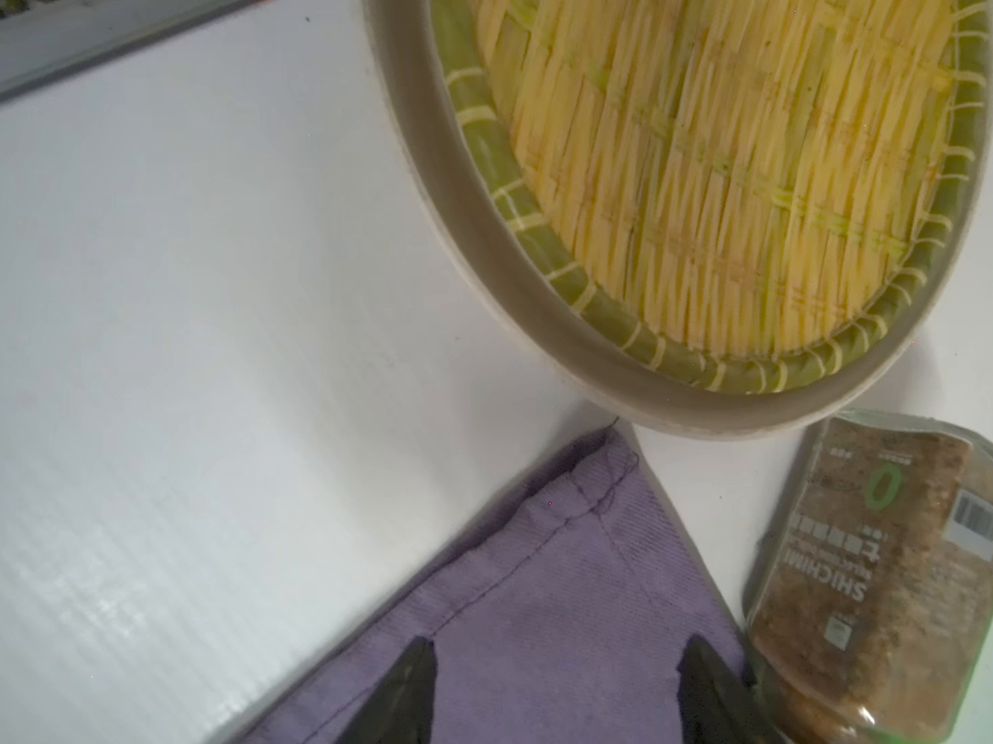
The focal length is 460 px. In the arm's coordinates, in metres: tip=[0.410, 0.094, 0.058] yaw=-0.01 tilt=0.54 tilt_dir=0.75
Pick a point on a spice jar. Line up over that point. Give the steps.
Spice jar: at (898, 536)
Where the gripper would land: (497, 564)
Error right in the image ≈ 0.109 m
Error up in the image ≈ 0.007 m
Image right, in the arm's axes = (cos(yaw), sin(yaw)) = (cos(-0.01), sin(-0.01)) = (1.000, -0.010)
Image up, in the arm's axes = (-sin(yaw), cos(yaw)) = (0.010, 1.000)
Move = error right · image right + error up · image up = 0.109 · (1.000, -0.010) + 0.007 · (0.010, 1.000) = (0.109, 0.006) m
Goal = tip + move = (0.410, 0.094) + (0.109, 0.006) = (0.519, 0.100) m
Length of the move = √(0.109² + 0.006²) = 0.109 m
Lined up to begin with (within 0.02 m)? 0.109 ≥ 0.02, so no
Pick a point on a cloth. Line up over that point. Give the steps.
Cloth: at (560, 607)
Where the gripper would land: (497, 564)
Error right in the image ≈ 0.020 m
Error up in the image ≈ -0.017 m
Image right, in the arm's axes = (cos(yaw), sin(yaw)) = (cos(-0.01), sin(-0.01)) = (1.000, -0.010)
Image up, in the arm's axes = (-sin(yaw), cos(yaw)) = (0.010, 1.000)
Move = error right · image right + error up · image up = 0.020 · (1.000, -0.010) + (-0.017) · (0.010, 1.000) = (0.020, -0.017) m
Goal = tip + move = (0.410, 0.094) + (0.020, -0.017) = (0.430, 0.077) m
Length of the move = √(0.020² + (-0.017)²) = 0.026 m
Lined up to begin with (within 0.02 m)? 0.026 ≥ 0.02, so no
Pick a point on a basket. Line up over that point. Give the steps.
Basket: at (731, 198)
Where the gripper would land: (497, 564)
Error right in the image ≈ 0.069 m
Error up in the image ≈ 0.100 m
Image right, in the arm's axes = (cos(yaw), sin(yaw)) = (cos(-0.01), sin(-0.01)) = (1.000, -0.010)
Image up, in the arm's axes = (-sin(yaw), cos(yaw)) = (0.010, 1.000)
Move = error right · image right + error up · image up = 0.069 · (1.000, -0.010) + 0.100 · (0.010, 1.000) = (0.070, 0.099) m
Goal = tip + move = (0.410, 0.094) + (0.070, 0.099) = (0.480, 0.193) m
Length of the move = √(0.070² + 0.099²) = 0.121 m
Lined up to begin with (within 0.02 m)? 0.121 ≥ 0.02, so no
